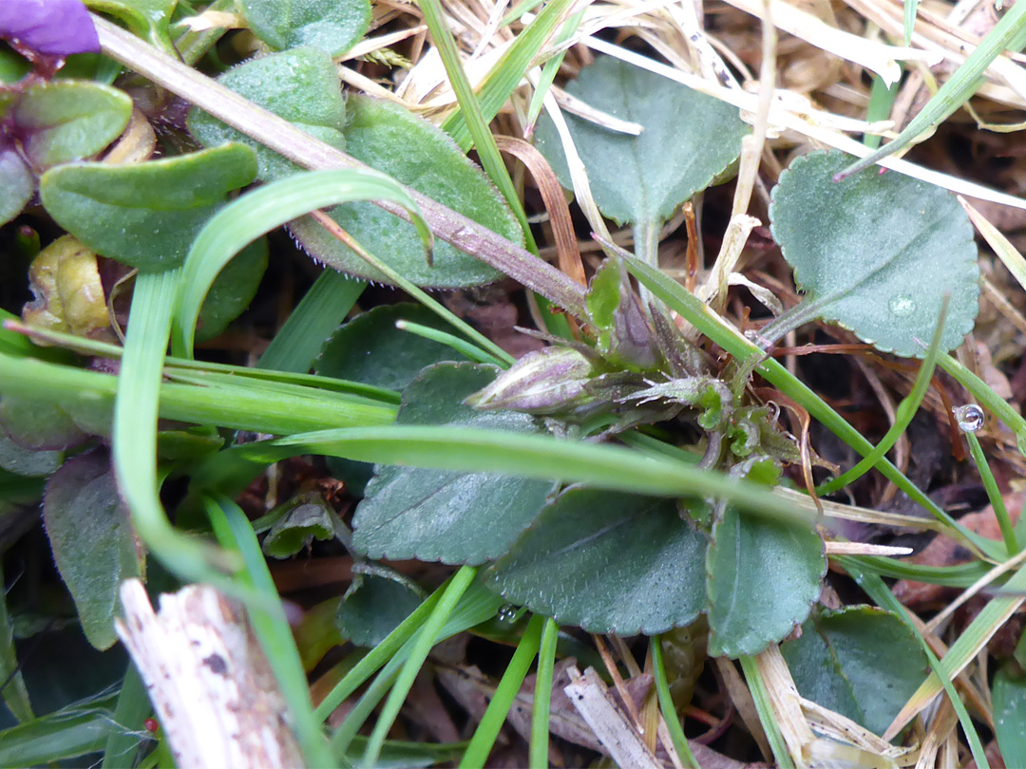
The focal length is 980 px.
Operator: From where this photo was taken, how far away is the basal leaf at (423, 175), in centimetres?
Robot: The camera is 9.8 centimetres from the basal leaf at (423, 175).
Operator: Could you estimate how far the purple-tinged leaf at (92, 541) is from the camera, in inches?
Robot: The depth is 3.6 inches.
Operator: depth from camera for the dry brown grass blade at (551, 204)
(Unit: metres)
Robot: Close to 0.103 metres.
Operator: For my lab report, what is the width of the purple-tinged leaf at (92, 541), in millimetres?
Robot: 8 millimetres
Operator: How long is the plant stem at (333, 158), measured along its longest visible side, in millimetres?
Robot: Roughly 54 millimetres.
